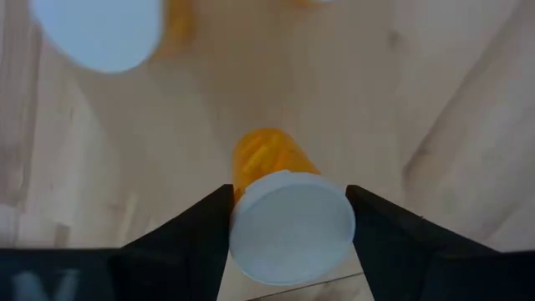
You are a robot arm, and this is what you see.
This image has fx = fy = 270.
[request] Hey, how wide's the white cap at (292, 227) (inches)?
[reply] around 1.7 in
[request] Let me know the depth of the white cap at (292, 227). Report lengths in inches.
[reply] around 3.6 in
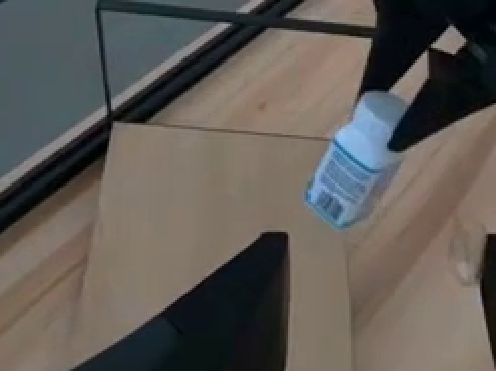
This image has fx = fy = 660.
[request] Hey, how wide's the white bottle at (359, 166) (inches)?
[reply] around 1.8 in
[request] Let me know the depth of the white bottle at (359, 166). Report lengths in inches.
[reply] around 15.9 in
